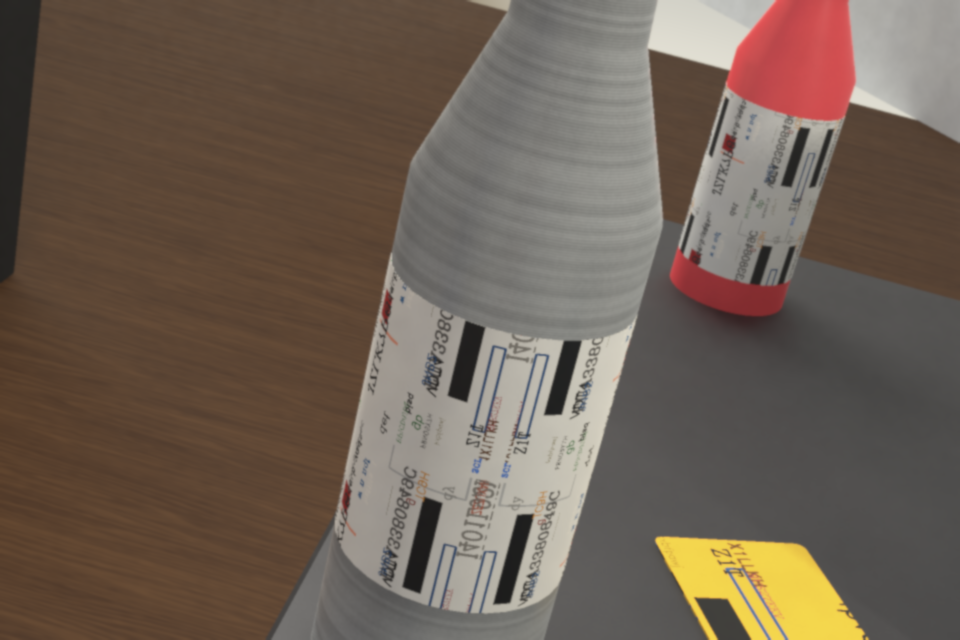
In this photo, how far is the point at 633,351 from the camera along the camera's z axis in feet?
2.07

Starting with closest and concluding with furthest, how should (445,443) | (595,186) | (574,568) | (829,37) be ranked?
1. (595,186)
2. (445,443)
3. (574,568)
4. (829,37)

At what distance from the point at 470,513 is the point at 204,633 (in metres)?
1.58

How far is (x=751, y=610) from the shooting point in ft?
1.57

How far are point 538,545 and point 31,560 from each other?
1.68 m

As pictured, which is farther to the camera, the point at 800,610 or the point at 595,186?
the point at 800,610

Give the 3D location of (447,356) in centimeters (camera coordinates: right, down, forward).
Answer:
(-0.7, 0.8, 35.4)

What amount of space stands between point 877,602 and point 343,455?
1851 millimetres

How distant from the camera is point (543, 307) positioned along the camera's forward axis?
1.133 feet

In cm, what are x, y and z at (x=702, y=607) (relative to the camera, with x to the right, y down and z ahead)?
(6.7, 8.7, 47.5)

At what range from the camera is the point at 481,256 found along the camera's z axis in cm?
34.2

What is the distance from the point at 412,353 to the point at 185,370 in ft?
7.00

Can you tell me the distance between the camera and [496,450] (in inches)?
14.19

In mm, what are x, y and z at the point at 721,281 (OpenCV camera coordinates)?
(105, -17, 685)

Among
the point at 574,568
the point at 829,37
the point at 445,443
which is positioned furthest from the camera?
the point at 829,37

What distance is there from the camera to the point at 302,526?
83.90 inches

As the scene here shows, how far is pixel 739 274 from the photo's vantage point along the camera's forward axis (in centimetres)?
68.2

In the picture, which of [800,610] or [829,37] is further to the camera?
[829,37]

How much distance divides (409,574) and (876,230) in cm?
355.9

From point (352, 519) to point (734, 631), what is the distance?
0.462 feet

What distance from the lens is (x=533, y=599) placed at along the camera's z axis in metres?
0.39

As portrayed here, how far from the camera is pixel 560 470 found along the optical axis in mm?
370

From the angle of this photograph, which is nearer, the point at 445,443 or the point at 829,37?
the point at 445,443
